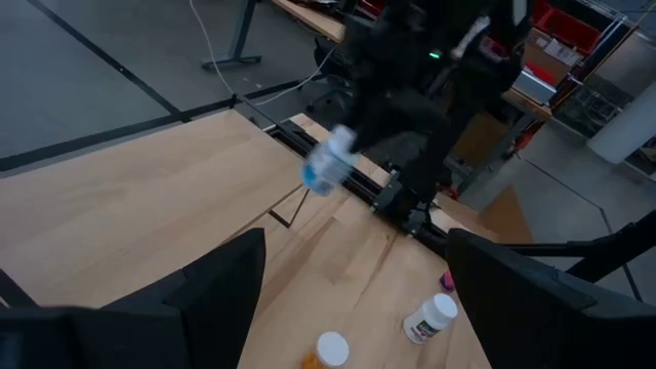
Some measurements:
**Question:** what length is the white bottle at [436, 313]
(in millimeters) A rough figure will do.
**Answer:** 100

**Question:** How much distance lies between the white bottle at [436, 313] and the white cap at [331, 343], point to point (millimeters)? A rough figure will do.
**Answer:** 193

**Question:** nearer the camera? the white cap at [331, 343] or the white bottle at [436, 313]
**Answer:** white cap

